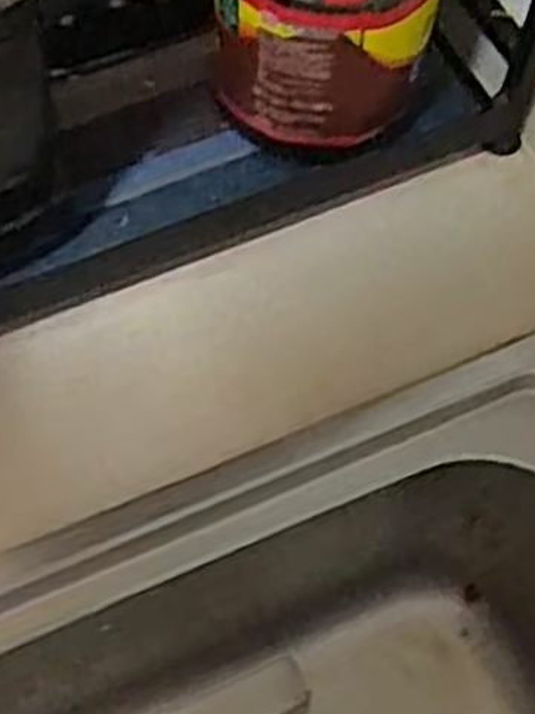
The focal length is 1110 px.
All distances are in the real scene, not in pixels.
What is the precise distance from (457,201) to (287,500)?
0.197m

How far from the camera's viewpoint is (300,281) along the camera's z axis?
1.942 feet

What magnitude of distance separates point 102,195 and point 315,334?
0.440ft

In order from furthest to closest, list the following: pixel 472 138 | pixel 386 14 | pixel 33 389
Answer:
pixel 472 138 → pixel 33 389 → pixel 386 14

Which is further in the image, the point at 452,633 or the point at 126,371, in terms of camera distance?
the point at 452,633

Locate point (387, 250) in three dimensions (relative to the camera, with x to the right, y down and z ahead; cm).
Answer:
(6.5, -5.8, 60.3)

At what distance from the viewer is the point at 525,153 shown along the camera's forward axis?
0.630m

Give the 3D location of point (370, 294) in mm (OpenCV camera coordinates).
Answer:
(54, -33, 590)

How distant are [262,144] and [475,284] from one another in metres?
0.137

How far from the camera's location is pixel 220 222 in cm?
57.7

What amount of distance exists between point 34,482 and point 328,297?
178mm

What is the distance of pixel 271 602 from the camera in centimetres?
68.5

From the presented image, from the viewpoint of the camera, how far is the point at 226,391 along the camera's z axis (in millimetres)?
560

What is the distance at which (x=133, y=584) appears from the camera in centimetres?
53.2

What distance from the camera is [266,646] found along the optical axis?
2.253 ft

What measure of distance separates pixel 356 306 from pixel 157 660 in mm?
247

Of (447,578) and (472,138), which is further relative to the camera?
(447,578)

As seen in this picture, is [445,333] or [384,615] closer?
[445,333]

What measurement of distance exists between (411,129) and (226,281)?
0.431 feet

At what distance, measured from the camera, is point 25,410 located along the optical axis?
0.550 meters

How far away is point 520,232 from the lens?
0.611m

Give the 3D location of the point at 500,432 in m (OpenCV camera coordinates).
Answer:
(0.116, 0.037, 0.565)

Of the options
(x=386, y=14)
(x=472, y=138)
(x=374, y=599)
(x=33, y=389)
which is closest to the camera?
(x=386, y=14)
